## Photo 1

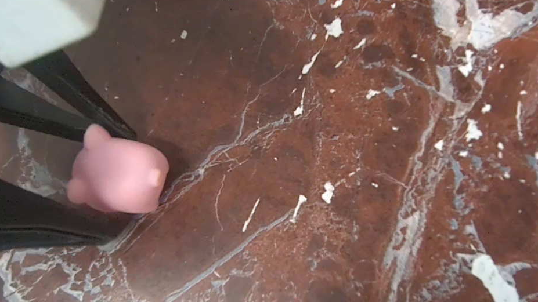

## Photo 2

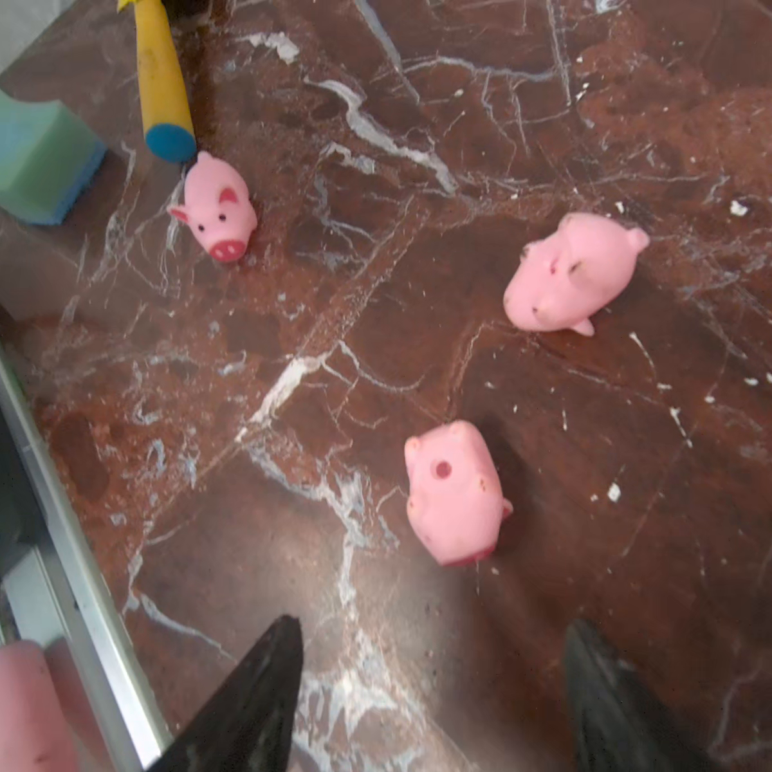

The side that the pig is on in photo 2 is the right.
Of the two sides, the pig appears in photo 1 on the left.
